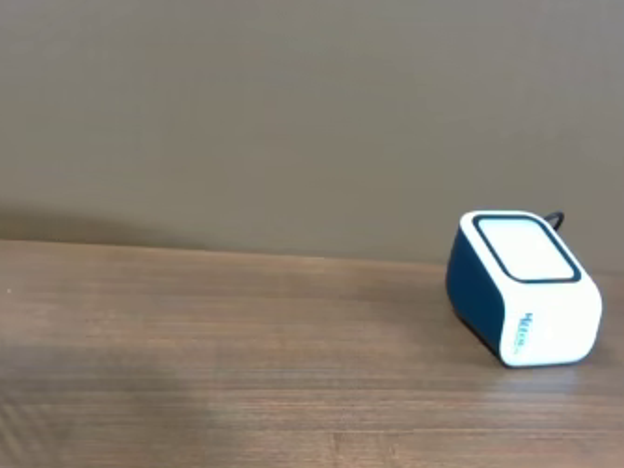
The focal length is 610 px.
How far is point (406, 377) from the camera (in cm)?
45.4
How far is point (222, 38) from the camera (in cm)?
52.7
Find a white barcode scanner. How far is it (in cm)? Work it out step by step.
Pixel: (522, 291)
Opposite edges: (447, 289), (596, 289)
Span in pixels = 596 − 447 = 149 px
True span ≈ 11.8 cm
Distance = focal length × true span ÷ span in pixels = 610 × 11.8 ÷ 149 = 48.3 cm
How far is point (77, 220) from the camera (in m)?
0.61
